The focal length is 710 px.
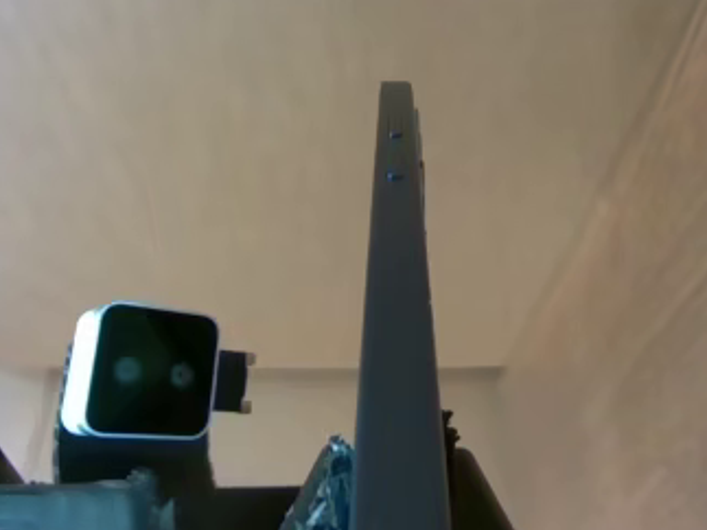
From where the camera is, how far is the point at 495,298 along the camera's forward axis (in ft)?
2.788

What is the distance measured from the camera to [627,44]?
51.5 cm

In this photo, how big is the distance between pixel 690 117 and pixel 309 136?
0.305 meters

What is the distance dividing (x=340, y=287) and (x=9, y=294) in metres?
0.364

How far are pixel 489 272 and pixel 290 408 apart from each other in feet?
1.356

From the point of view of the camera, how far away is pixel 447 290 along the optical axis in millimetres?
828

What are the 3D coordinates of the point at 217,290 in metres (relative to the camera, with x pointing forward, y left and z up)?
(0.820, 0.150, -0.027)

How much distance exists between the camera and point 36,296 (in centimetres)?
82.9

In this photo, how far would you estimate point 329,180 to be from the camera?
65.5 centimetres

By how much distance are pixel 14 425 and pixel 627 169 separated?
0.911m

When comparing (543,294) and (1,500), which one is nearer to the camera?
(1,500)

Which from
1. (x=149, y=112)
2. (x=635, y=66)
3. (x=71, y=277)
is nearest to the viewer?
(x=635, y=66)

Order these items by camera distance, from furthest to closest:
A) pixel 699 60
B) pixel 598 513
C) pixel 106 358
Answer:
pixel 598 513
pixel 699 60
pixel 106 358

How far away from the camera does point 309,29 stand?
0.510 meters

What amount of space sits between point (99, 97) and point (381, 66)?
22.2 centimetres

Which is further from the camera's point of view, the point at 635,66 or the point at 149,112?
the point at 149,112

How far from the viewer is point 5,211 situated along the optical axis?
0.692 metres

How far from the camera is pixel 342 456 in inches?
3.35

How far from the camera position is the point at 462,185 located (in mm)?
661

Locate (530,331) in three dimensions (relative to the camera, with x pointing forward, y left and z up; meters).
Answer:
(0.906, -0.230, -0.086)

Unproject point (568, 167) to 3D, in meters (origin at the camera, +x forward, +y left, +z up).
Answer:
(0.637, -0.199, 0.090)

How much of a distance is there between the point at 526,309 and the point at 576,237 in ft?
0.539

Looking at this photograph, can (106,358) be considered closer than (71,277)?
Yes
